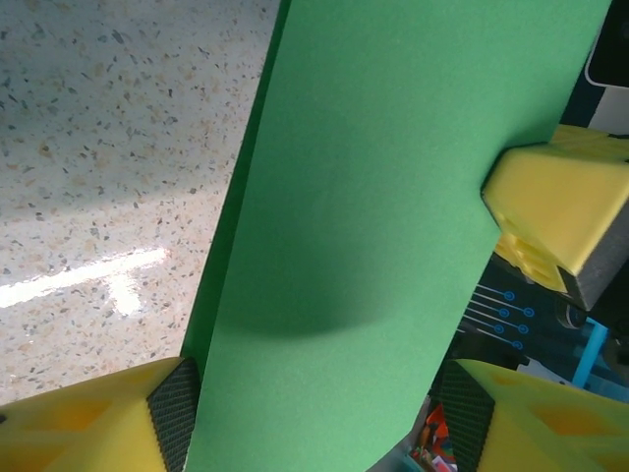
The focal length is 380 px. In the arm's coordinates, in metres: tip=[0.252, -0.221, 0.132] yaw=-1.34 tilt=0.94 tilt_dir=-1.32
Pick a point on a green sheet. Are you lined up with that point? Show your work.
Green sheet: pixel (355, 260)
Where the gripper would land, going straight down: (293, 361)
Error right in the image ≈ 0.016 m
Error up in the image ≈ 0.025 m
Image right, in the arm's axes = (cos(yaw), sin(yaw)) = (cos(-1.34), sin(-1.34)) = (0.229, -0.973)
Image up, in the arm's axes = (-sin(yaw), cos(yaw)) = (0.973, 0.229)
Move = error right * image right + error up * image up = 0.016 * (0.229, -0.973) + 0.025 * (0.973, 0.229) = (0.028, -0.010) m
Target = tip + move = (0.252, -0.221) + (0.028, -0.010) = (0.280, -0.231) m
Distance to move = sqrt(0.028^2 + (-0.010)^2) = 0.030 m
Lined up (within 0.02 m)? 0.030 >= 0.02, so no
